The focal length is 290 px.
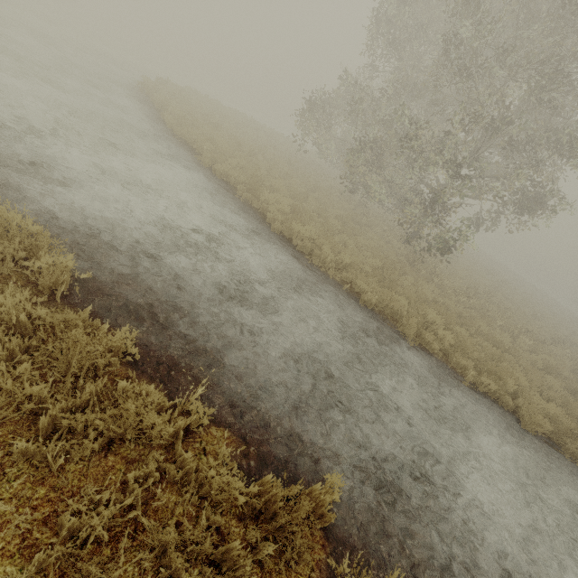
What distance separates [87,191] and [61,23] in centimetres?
2602

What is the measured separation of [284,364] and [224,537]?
104 inches

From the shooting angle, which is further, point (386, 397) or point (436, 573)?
point (386, 397)

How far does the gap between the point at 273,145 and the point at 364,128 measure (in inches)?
271

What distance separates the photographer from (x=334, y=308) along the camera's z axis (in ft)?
25.3

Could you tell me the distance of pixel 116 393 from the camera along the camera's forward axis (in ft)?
10.7

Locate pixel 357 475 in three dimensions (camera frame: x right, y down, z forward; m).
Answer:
(0.98, 2.68, 4.16)

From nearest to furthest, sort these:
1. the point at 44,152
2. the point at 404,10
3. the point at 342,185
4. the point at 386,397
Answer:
the point at 386,397, the point at 44,152, the point at 404,10, the point at 342,185

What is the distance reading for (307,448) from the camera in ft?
13.4

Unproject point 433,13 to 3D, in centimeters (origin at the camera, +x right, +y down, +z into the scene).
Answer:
(696, -1328, 1396)

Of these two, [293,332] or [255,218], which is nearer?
[293,332]

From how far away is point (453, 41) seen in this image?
30.3ft

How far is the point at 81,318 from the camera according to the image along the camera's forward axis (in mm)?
3473

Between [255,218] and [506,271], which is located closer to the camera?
[255,218]

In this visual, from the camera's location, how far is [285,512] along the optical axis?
2.95 meters

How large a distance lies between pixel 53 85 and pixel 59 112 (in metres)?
2.91

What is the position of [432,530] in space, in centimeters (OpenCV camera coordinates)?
(202, 342, 409)

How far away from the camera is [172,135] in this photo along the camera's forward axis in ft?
41.3

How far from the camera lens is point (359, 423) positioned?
4988 millimetres

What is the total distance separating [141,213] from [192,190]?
2.91 metres

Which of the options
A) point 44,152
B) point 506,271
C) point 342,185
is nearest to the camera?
point 44,152

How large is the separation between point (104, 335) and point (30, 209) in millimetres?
3277

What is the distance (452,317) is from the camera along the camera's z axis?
32.4 ft
